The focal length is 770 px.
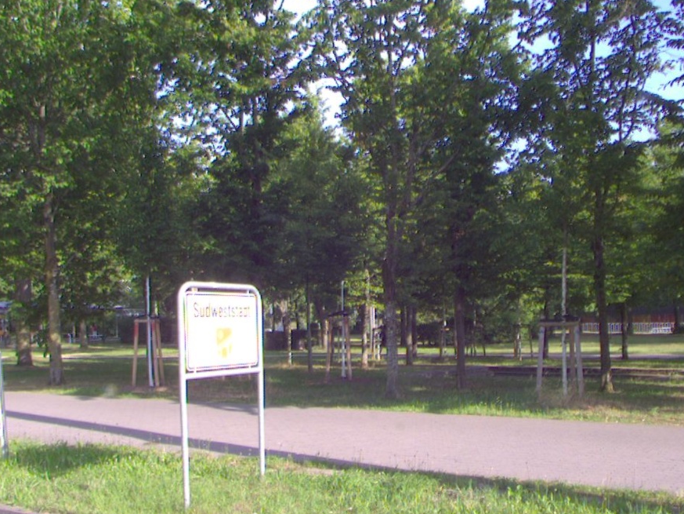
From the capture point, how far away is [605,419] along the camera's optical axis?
32.7 ft

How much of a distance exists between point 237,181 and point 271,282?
6.47 feet

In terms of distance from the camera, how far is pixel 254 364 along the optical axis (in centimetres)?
677

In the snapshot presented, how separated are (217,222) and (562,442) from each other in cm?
783

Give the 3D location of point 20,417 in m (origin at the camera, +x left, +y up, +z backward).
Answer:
(4.95, -2.38, -11.69)

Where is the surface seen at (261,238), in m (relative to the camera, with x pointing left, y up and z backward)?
(1.59, 0.33, -15.24)

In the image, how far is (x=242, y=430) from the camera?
9.76 m

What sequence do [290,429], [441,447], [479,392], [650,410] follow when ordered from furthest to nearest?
1. [479,392]
2. [650,410]
3. [290,429]
4. [441,447]

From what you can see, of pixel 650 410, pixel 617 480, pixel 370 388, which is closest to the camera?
pixel 617 480

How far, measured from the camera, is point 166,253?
16.7 m

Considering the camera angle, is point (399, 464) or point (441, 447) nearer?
point (399, 464)

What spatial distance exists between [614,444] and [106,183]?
13.5 meters

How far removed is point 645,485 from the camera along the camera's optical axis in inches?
247

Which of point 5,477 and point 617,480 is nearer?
point 617,480

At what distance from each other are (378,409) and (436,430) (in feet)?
7.45

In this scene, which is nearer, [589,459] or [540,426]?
[589,459]

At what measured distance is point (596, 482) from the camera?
21.1ft

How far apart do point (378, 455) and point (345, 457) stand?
37cm

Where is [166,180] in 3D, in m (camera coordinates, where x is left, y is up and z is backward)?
(3.71, 1.52, -16.52)

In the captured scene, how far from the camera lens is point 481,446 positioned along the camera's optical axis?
8.22m

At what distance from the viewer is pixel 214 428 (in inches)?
394

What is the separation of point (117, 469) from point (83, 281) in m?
14.1

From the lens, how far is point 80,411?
12.2m
